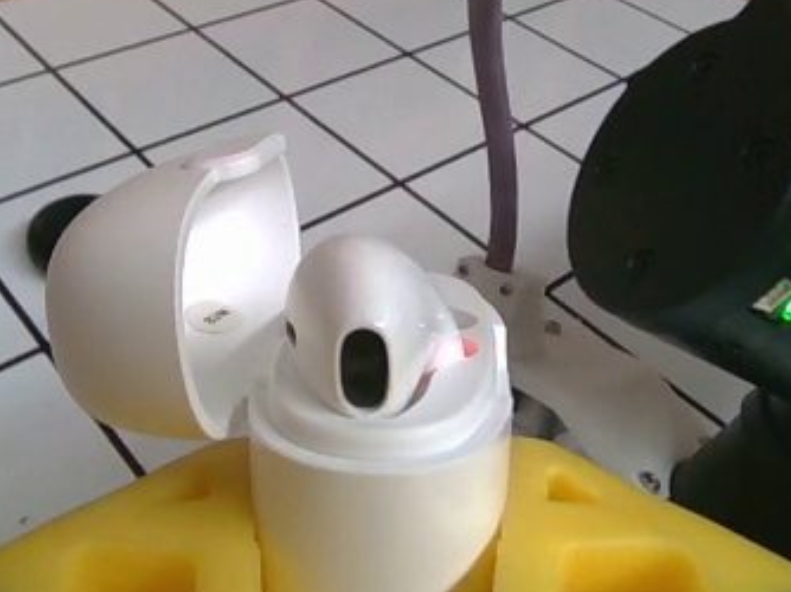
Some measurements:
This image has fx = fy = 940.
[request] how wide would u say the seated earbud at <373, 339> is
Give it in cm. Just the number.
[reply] 1.3
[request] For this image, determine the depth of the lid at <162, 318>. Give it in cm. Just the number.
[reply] 7.0
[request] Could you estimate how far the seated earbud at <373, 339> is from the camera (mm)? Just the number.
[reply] 68
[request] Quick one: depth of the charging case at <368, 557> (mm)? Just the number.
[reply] 69
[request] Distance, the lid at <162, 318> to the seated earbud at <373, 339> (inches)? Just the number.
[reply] 0.6
